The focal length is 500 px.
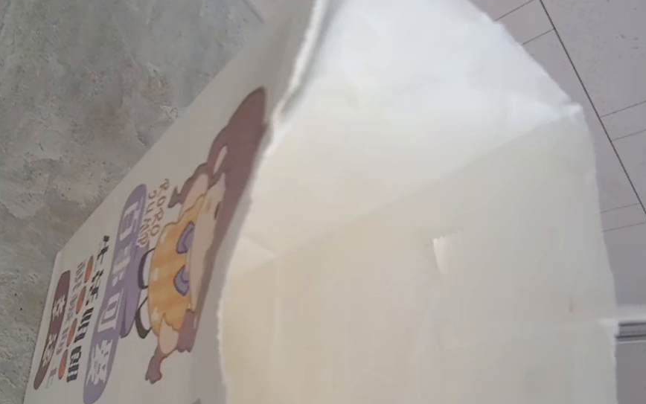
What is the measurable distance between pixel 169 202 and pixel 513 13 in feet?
1.73

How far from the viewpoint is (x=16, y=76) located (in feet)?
1.07

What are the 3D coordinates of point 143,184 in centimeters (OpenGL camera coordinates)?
(-7.2, 0.7, -19.5)

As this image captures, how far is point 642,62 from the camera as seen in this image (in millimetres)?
634

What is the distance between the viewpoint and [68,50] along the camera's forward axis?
366mm

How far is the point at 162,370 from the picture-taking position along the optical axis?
0.402ft

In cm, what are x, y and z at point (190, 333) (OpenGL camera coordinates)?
(-3.1, -2.9, -11.2)

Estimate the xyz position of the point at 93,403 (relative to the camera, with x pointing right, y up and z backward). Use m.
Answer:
(-0.082, -0.067, -0.159)

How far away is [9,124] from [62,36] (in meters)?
0.09

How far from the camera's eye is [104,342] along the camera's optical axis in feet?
0.56

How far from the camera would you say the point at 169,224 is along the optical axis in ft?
0.51

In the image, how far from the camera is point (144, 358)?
13.5cm

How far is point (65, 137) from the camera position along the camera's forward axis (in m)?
0.34

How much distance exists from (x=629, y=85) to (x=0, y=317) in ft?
2.11

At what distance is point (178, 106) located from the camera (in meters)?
0.44
